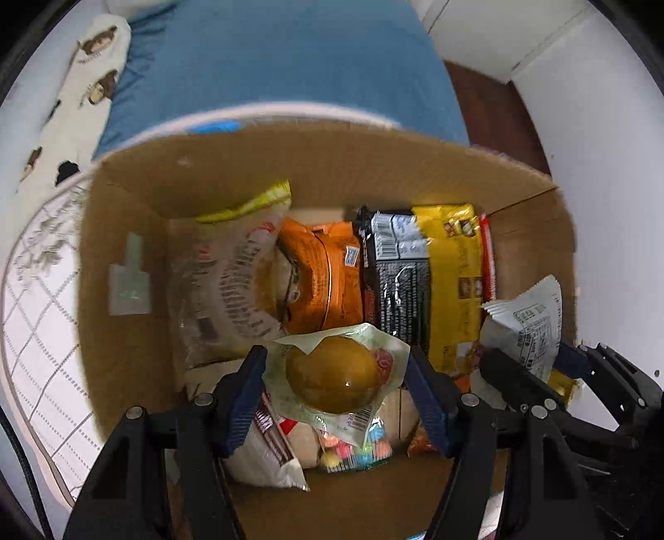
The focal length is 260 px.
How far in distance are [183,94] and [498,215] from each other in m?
0.793

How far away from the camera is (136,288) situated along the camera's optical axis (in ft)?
0.425

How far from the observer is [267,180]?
0.131 meters

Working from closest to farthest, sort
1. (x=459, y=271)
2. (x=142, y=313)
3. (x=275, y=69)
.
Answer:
(x=142, y=313) < (x=459, y=271) < (x=275, y=69)

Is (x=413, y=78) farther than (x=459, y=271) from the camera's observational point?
Yes

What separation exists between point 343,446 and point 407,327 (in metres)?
0.113

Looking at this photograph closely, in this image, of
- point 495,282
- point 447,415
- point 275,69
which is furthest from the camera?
point 275,69

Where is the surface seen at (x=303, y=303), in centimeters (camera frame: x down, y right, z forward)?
(1.5, -1.9, 16.4)

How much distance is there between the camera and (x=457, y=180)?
142mm

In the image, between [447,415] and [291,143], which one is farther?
[291,143]

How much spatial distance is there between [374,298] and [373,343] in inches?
2.54

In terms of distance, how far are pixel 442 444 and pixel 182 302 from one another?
7.62 inches

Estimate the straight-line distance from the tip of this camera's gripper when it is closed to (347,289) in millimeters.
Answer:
58

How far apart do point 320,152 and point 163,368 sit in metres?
0.181

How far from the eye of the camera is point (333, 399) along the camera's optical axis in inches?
4.21

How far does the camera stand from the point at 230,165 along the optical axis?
0.108 meters

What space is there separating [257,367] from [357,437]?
7.3cm

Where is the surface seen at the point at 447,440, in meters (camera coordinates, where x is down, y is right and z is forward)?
(0.051, 0.036, 0.063)

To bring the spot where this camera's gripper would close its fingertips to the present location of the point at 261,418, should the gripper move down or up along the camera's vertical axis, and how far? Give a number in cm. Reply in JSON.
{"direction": "down", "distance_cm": 5.7}

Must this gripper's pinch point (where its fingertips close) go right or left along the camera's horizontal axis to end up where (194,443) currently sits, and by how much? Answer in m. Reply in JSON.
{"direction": "left", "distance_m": 0.040}

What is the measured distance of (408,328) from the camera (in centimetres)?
17.9

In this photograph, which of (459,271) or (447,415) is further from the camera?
(459,271)

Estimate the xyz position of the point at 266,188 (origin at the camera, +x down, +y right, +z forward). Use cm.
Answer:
(-5.4, -3.9, 14.0)

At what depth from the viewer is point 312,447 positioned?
0.189 metres

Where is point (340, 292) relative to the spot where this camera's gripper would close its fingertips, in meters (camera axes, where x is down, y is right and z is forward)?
(-0.027, 0.006, 0.044)

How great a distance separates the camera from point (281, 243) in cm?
17.3

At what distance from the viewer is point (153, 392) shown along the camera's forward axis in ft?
0.434
